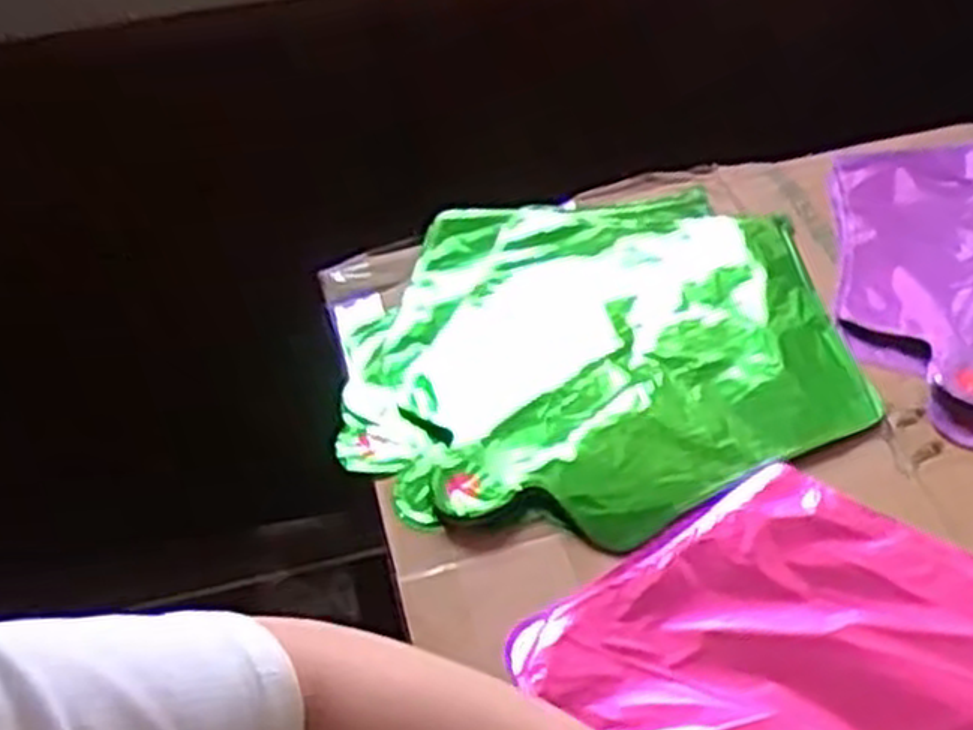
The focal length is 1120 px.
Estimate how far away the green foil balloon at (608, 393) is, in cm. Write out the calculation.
Edge pixels: (336, 448), (881, 400)
Physical size ≈ 28.6 cm
Size in the image = √((881 - 336)² + (448 - 400)²) = 547 px
Depth = focal length × physical size / size in the image = 1120 × 28.6 / 547 = 58.6 cm
